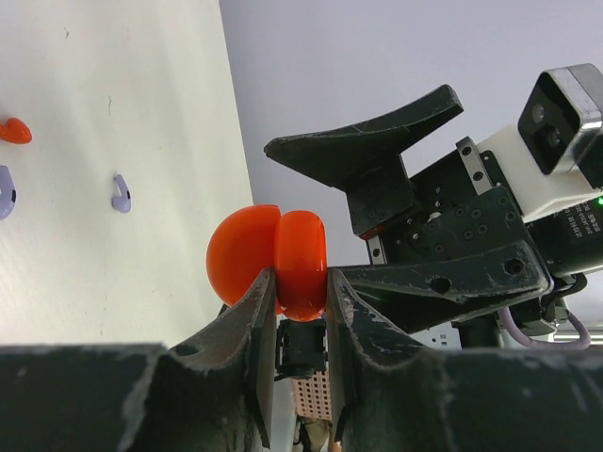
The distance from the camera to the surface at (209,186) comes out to 518 mm.
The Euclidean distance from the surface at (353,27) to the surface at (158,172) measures 457 mm.
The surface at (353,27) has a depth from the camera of 642 mm.
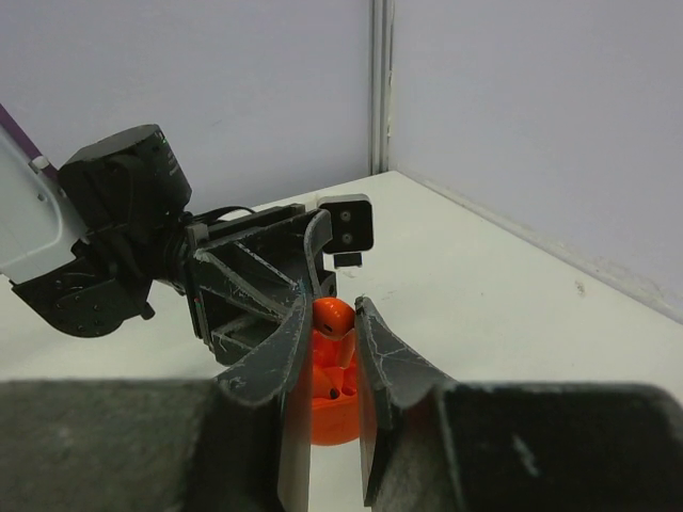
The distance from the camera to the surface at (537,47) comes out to 517 mm.
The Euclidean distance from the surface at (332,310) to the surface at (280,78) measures 663 mm.
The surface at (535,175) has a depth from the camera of 580 mm.
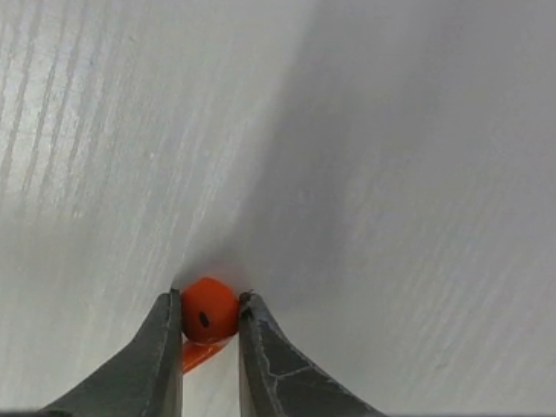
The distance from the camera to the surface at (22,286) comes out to 145 mm.
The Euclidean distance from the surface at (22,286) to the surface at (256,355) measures 76 mm.
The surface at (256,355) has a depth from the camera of 101 mm.
